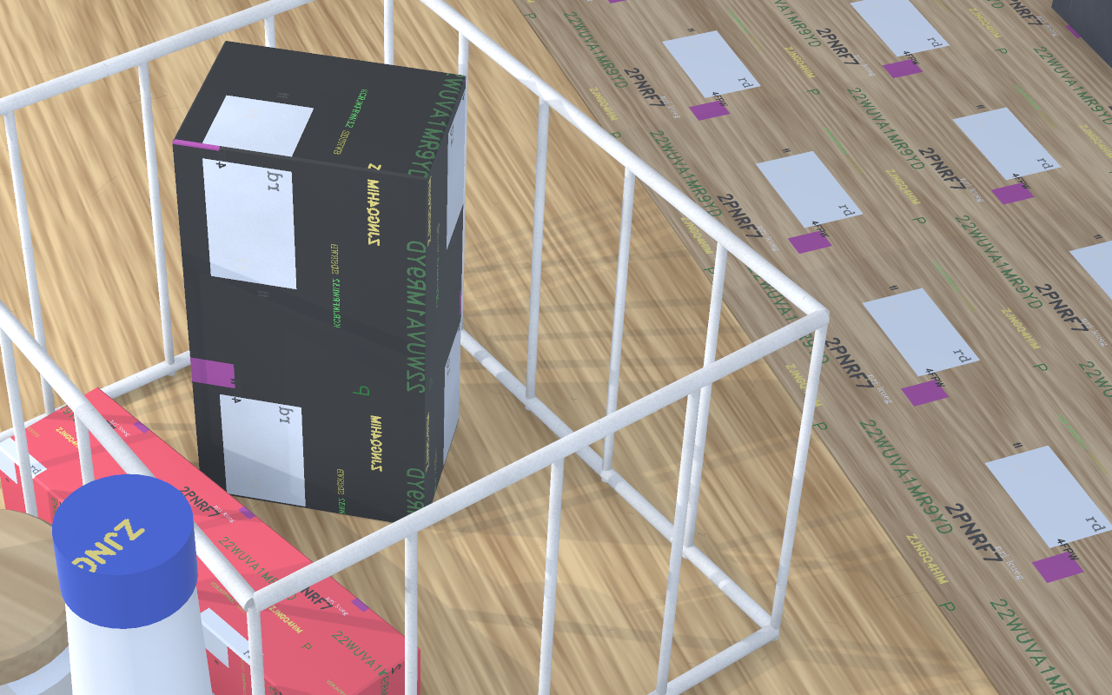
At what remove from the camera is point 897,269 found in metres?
2.131

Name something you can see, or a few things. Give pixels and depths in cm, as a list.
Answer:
- box [323, 277]: 84.6 cm

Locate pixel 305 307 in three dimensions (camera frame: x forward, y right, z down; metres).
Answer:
(0.857, -0.091, -0.015)

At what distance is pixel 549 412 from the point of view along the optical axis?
966 mm

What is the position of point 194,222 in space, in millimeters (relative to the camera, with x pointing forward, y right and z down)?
(841, -129, -44)

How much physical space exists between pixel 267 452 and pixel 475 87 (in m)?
0.296

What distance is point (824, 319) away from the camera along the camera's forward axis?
30.67 inches

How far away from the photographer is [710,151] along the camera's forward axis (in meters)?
2.252

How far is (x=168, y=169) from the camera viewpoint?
1086mm

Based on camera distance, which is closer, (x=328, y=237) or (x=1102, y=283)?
(x=328, y=237)

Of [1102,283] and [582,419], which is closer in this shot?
[582,419]

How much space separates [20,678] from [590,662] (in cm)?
22.7

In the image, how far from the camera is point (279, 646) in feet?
2.701

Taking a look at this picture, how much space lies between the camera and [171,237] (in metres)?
1.050

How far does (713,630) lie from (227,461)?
200 millimetres

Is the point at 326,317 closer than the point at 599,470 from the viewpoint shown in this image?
Yes

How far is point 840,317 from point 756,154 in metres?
0.242

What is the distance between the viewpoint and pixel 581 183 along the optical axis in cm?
109.1
